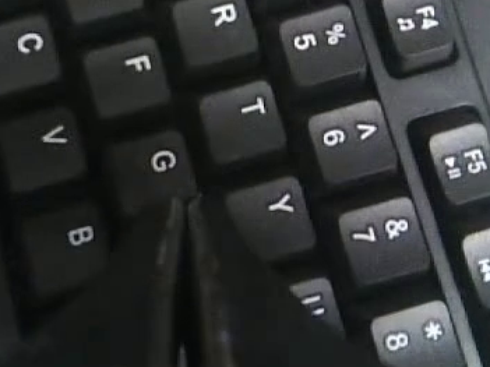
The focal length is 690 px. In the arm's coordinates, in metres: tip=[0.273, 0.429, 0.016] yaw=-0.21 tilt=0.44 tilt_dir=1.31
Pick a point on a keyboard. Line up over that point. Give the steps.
Keyboard: pixel (67, 7)
Spot straight below the gripper: (183, 275)
Gap right in the image ≈ -0.024 m
Gap up in the image ≈ 0.050 m
Image right, in the arm's axes = (cos(yaw), sin(yaw)) = (cos(-0.21), sin(-0.21)) = (0.978, -0.208)
Image up, in the arm's axes = (-sin(yaw), cos(yaw)) = (0.208, 0.978)
Move = gap right * image right + gap up * image up = -0.024 * (0.978, -0.208) + 0.050 * (0.208, 0.978) = (-0.013, 0.054) m
Goal = tip + move = (0.273, 0.429) + (-0.013, 0.054) = (0.260, 0.483) m
Distance to move = sqrt((-0.013)^2 + 0.054^2) = 0.056 m
Lined up already (within 0.02 m)? 0.056 >= 0.02, so no
